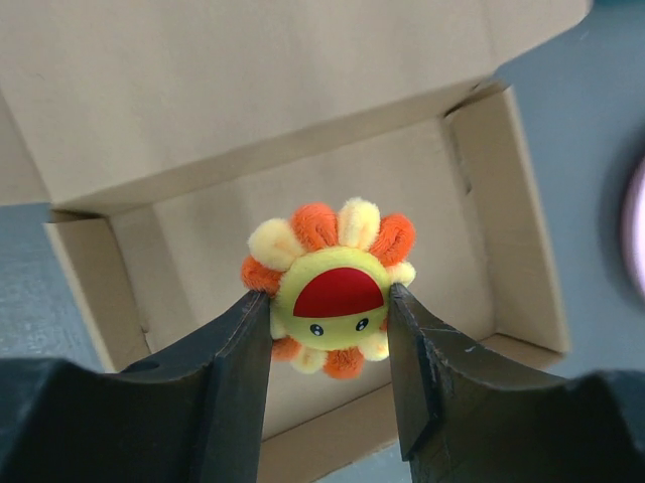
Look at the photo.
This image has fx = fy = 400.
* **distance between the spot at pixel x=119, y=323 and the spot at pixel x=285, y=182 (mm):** 133
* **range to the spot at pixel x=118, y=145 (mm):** 183
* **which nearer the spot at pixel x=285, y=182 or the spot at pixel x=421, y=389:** spot at pixel x=421, y=389
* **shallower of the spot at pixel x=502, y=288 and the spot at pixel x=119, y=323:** spot at pixel x=119, y=323
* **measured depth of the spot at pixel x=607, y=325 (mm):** 355
